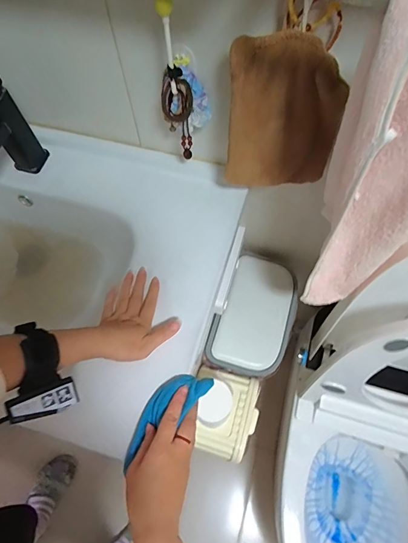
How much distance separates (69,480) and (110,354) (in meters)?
0.867

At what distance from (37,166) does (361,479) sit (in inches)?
41.52

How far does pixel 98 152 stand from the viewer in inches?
25.79

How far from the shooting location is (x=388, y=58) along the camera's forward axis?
10.03 inches

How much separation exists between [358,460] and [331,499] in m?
0.133

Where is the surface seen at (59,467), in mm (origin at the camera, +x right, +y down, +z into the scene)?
(-437, 595, 1095)

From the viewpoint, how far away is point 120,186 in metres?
0.651

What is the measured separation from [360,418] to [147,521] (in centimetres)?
58.1

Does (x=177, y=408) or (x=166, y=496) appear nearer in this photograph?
(x=166, y=496)

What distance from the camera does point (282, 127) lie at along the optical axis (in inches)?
18.47

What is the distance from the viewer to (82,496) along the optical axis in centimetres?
107.4

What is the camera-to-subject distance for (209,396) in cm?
59.9

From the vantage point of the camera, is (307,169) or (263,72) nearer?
(263,72)

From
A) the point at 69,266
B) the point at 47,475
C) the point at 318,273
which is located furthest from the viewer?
the point at 47,475

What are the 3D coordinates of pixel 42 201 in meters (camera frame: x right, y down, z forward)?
(-0.300, -0.131, 0.673)

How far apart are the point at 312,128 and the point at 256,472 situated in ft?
3.507

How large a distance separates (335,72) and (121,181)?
0.391m

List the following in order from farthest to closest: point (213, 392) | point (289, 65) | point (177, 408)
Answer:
point (213, 392) > point (177, 408) > point (289, 65)

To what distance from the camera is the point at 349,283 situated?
55.2cm

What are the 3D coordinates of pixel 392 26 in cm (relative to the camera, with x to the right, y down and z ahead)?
(12.4, -16.1, 23.8)

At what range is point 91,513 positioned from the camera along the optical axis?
1.035 metres

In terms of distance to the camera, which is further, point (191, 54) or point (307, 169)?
point (307, 169)

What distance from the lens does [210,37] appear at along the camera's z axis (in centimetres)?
44.6
